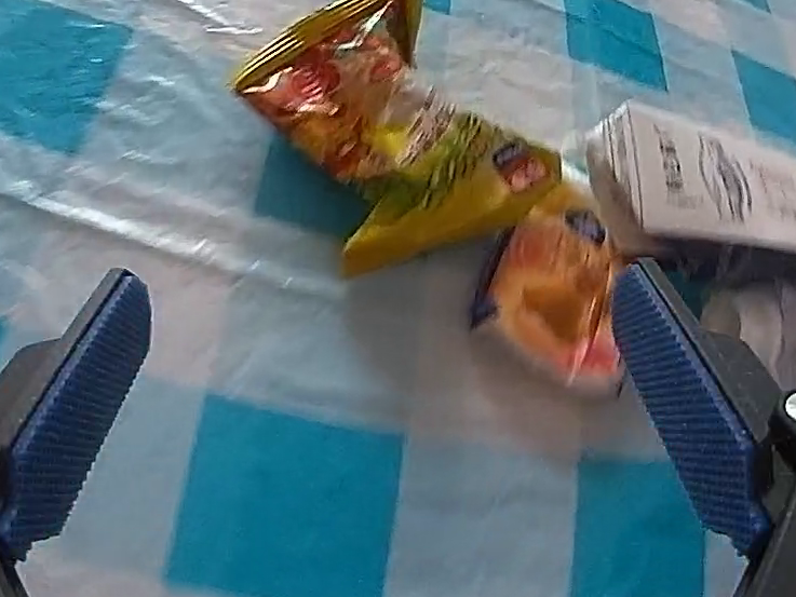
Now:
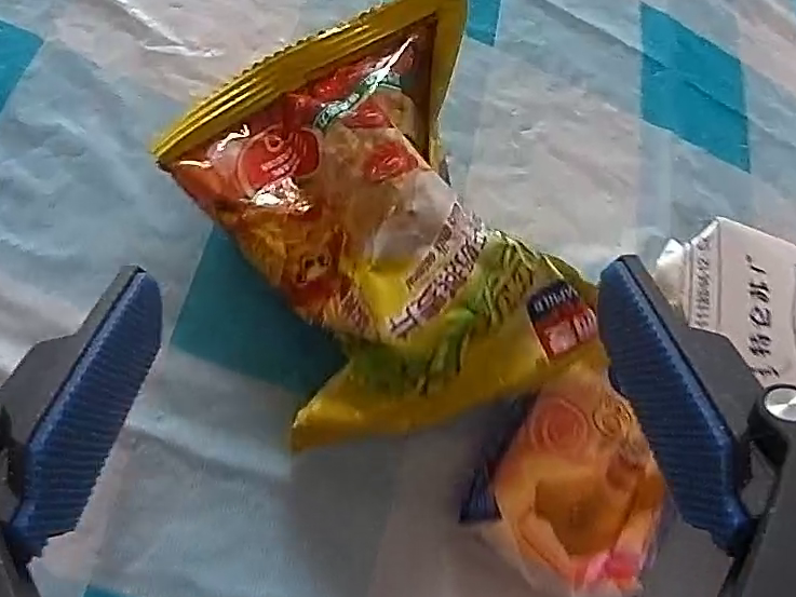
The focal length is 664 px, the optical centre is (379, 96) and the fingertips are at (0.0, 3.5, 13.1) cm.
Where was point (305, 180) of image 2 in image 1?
[332, 93]
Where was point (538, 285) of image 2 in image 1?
[497, 144]
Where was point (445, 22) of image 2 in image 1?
out of view
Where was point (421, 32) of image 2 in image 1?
out of view
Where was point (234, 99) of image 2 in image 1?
[278, 50]
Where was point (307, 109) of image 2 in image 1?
[327, 51]
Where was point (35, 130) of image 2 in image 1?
[139, 85]
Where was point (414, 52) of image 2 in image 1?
[392, 10]
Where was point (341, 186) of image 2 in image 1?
[357, 88]
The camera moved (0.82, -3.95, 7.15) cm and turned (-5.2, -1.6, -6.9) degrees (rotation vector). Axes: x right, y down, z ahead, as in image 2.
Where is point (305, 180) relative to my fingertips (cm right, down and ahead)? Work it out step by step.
Same point in image 1: (332, 93)
Lens distortion: small
With the camera's turn undone = (332, 93) rotated by (5.2, 1.6, 6.9) degrees = (355, 28)
Disparity in y = 28 − 180 = -152 px
Pixels from centre = 28 − 96 = -68 px
Depth = (focal length × move down − pixels from centre × move ahead) / disparity = (664 × (-3.95) − (-68) × 7.15) / (-152) = (-2622.8 − (-486.2)) / (-152) = -2136.6 / (-152) = 14.1 cm
Right of the camera = (x − centre x) × depth / focal length = (305 − 379) × 14.1 / 664 = -1.6 cm
Down from the camera = (y − centre y) × depth / focal length = (180 − 96) × 14.1 / 664 = 1.8 cm
From the fingertips = (right, down, depth) − fingertips = (-1.6, 1.8, 14.1) − (0.0, 3.5, 13.1) = (-1.6, -1.7, 1.0) cm
Is that point where the fingertips would close? maybe
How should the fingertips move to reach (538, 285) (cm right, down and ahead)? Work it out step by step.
Same point in image 1: (497, 144)
Lens distortion: small
With the camera's turn undone = (497, 144) rotated by (5.2, 1.6, 6.9) degrees = (513, 99)
Disparity in y = 99 − 285 = -186 px
Pixels from centre = 99 − 96 = 3 px
Depth = (focal length × move down − pixels from centre × move ahead) / disparity = (664 × (-3.95) − 3 × 7.15) / (-186) = (-2622.8 − 21.45) / (-186) = -2644.25 / (-186) = 14.2 cm
Right of the camera ≈ 3.6 cm
Down from the camera ≈ 4.3 cm
From the fingertips = (right, down, depth) − fingertips = (3.6, 4.3, 14.2) − (0.0, 3.5, 13.1) = (3.6, 0.8, 1.1) cm
Is that point where the fingertips would close? maybe
